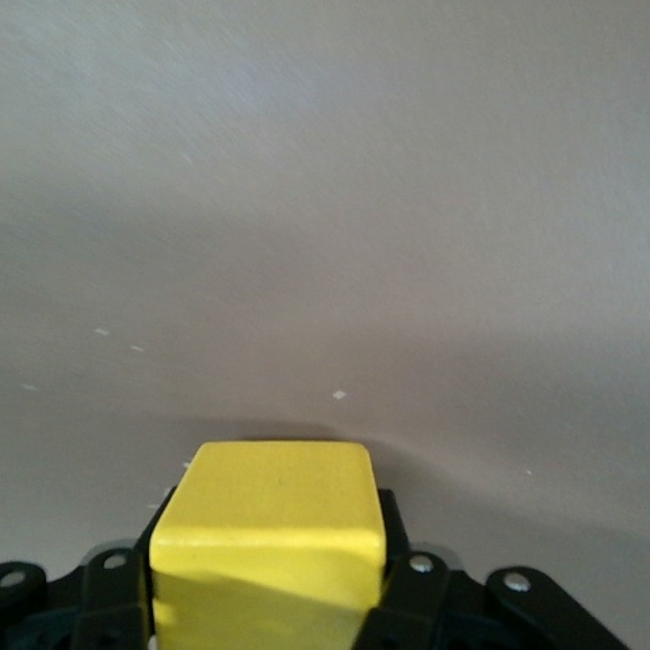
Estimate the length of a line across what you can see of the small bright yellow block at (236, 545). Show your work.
Physical span ≈ 4.9 cm
Opposite edges: (150, 545), (385, 545)
Span in the image = 385 - 150 = 235 px
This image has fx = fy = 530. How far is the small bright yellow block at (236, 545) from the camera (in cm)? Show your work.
Distance = focal length · physical span / span in the image = 530 · 4.9 / 235 = 11.1 cm
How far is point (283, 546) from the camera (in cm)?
10.9
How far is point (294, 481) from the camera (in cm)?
13.0
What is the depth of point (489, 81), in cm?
14.0
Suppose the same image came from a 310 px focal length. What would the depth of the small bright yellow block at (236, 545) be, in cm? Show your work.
Distance = focal length · physical span / span in the image = 310 · 4.9 / 235 = 6.5 cm
